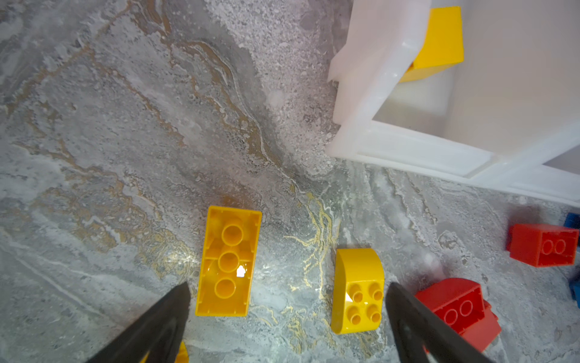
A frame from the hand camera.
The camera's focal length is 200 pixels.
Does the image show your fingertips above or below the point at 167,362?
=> Above.
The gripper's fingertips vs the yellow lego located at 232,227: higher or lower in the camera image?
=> Lower.
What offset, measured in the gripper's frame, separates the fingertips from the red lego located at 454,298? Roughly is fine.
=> 0.14 m to the right, then 0.07 m down, then 0.04 m forward.
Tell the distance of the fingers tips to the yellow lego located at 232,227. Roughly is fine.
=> 0.05 m.
